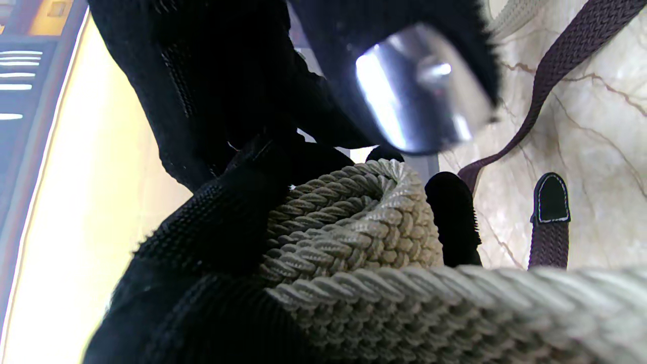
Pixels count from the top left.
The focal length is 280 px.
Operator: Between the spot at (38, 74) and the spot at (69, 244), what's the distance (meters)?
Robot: 0.313 m
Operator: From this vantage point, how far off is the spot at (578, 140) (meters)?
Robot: 0.204 m
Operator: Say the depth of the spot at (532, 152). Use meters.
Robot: 0.253 m
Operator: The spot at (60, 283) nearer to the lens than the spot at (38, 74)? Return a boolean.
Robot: true
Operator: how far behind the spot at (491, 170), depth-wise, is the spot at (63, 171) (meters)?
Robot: 0.107 m
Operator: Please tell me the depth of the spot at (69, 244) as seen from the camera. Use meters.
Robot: 0.400 m
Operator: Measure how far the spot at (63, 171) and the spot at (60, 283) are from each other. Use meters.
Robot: 0.171 m
